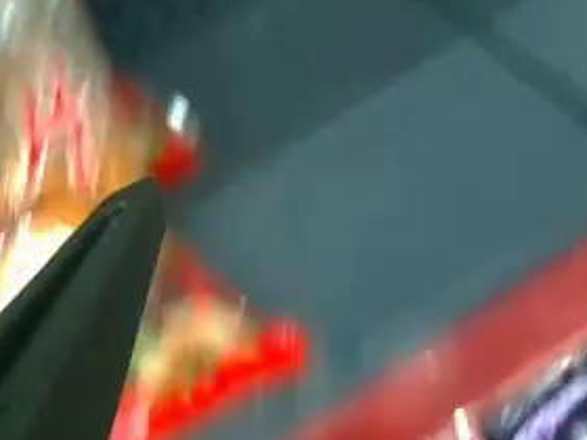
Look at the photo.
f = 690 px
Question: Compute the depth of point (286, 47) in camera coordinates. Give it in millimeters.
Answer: Point (286, 47) sits 403 millimeters from the camera.

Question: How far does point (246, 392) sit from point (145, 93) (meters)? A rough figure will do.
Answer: The estimated distance from point (246, 392) to point (145, 93) is 0.22 meters.

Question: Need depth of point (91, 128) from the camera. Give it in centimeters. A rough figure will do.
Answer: The camera sees point (91, 128) at a depth of 28 centimeters.

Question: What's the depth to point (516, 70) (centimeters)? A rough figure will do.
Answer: The depth of point (516, 70) is 32 centimeters.

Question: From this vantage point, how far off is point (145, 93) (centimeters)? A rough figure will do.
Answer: Point (145, 93) has a depth from the camera of 42 centimeters.

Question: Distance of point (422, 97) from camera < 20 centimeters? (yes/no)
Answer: no

